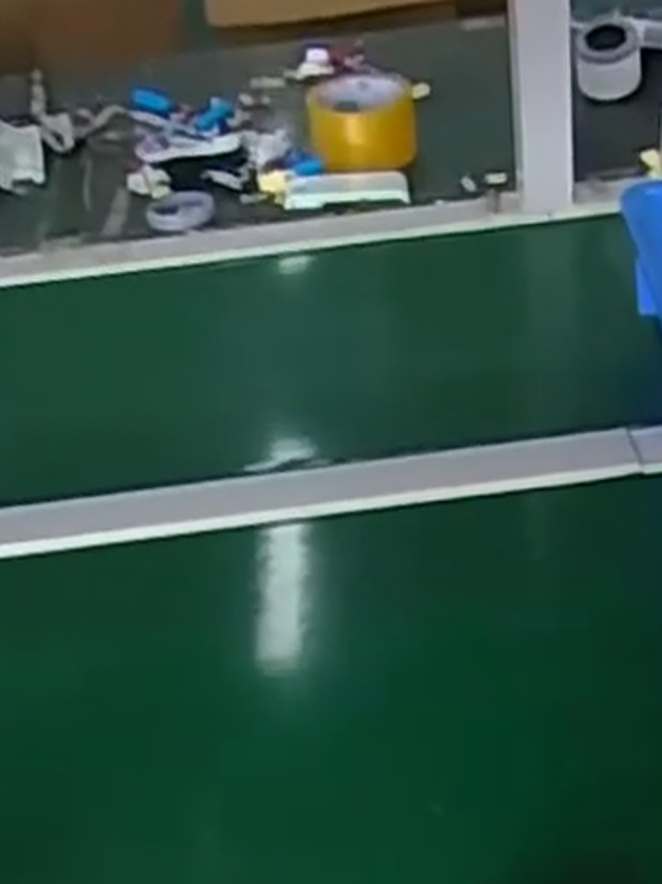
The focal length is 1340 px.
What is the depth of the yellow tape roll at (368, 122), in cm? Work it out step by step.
Edge pixels: (307, 121), (416, 121)
Real span: about 9.9 cm
Span in pixels = 416 - 307 = 109 px
Distance from the camera = focal length * real span / span in pixels = 1340 * 9.9 / 109 = 121.7 cm
